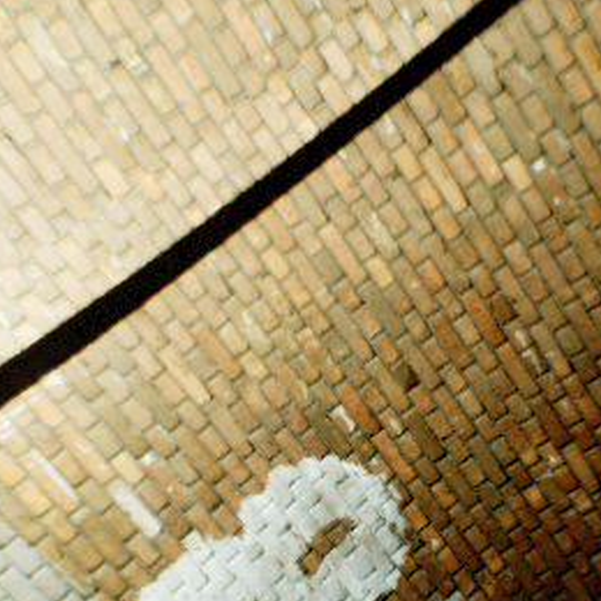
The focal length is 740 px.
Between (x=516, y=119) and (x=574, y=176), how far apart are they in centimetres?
35

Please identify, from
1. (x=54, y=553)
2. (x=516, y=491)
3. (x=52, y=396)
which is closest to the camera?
(x=54, y=553)

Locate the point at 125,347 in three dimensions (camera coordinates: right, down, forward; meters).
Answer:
(-0.75, 0.24, 3.36)

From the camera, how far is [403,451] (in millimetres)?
3599

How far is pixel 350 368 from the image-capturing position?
358cm

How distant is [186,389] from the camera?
3.41 m

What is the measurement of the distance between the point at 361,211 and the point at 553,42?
1025mm

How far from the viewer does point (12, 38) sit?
338cm

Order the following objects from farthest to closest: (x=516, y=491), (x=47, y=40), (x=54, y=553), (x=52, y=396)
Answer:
(x=516, y=491), (x=47, y=40), (x=52, y=396), (x=54, y=553)

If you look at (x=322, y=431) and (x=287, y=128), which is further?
(x=322, y=431)

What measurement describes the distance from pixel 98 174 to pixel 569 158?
2012mm

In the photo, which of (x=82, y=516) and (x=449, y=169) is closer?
(x=82, y=516)

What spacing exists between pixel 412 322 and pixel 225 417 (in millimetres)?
997

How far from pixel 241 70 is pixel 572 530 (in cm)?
272

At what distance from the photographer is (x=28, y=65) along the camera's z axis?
11.1 feet

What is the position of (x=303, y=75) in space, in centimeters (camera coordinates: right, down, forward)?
(3, -87, 327)

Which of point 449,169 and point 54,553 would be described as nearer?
point 54,553

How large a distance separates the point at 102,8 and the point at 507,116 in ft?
5.67

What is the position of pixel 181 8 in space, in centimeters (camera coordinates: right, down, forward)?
(-47, -116, 346)

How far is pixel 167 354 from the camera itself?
3412 mm

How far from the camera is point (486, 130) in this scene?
11.0ft

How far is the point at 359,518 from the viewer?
139 inches

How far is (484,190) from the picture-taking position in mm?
3425
